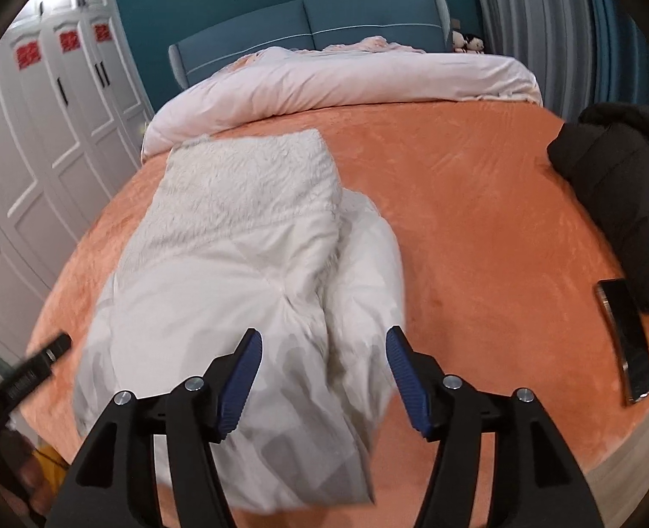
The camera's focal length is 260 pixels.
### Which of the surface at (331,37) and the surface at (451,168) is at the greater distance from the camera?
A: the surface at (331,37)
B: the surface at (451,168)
A

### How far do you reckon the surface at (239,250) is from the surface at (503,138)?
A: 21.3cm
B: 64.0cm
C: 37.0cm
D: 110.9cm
B

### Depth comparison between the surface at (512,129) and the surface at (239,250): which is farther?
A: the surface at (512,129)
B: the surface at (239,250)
A

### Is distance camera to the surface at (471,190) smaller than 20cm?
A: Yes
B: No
B

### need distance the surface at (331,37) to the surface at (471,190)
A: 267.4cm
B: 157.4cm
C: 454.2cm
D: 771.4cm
B

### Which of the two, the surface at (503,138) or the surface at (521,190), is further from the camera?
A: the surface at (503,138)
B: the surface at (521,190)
A

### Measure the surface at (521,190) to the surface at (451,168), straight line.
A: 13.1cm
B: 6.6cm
A

